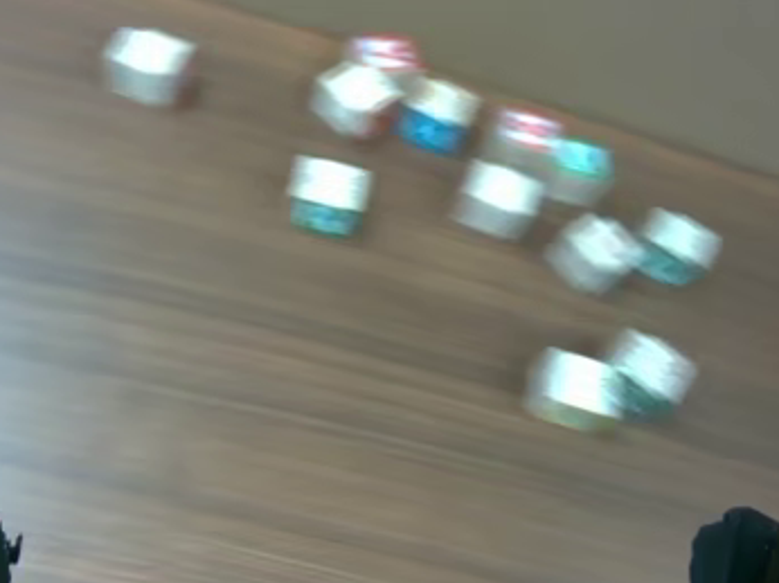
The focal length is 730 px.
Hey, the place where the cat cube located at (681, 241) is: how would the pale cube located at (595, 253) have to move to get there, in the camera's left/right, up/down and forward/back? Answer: Right: 59 millimeters, up: 8 millimeters and forward: 18 millimeters
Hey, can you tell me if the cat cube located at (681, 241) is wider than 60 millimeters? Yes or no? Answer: No
